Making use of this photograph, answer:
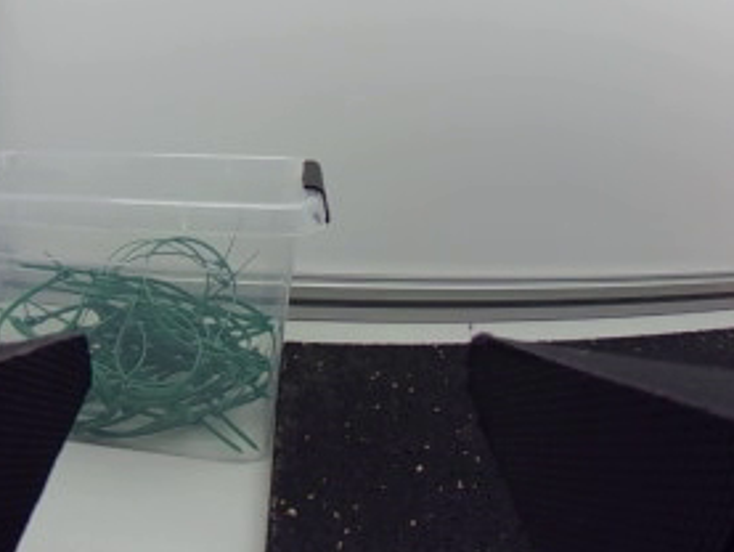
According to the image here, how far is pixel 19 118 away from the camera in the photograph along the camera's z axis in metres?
0.551

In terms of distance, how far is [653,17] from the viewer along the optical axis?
0.591 m

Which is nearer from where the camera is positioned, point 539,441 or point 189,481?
point 539,441

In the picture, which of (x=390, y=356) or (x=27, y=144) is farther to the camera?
(x=27, y=144)

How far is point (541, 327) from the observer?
619 millimetres

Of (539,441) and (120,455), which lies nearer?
(539,441)

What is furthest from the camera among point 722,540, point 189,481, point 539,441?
point 189,481

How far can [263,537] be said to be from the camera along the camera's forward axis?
30.9 cm

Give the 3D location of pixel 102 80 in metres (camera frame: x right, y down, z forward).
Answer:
(-0.271, -0.197, 0.550)

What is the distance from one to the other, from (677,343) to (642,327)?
0.075m

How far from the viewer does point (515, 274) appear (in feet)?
2.202

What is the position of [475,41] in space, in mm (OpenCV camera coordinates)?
(118, -237, 581)

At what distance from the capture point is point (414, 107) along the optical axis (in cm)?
59.7

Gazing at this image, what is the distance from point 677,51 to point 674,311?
0.305m

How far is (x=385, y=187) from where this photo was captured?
62.2cm

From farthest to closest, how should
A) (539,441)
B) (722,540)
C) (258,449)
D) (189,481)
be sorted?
(258,449) → (189,481) → (539,441) → (722,540)

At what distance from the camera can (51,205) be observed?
28.8cm

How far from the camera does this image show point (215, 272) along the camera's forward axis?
317 millimetres

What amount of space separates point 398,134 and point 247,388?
34.4 cm

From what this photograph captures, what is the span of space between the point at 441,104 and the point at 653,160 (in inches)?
10.76

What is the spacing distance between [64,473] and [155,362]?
0.098 m

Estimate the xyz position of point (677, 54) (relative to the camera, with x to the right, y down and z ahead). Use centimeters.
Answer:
(37.6, -24.2, 60.9)
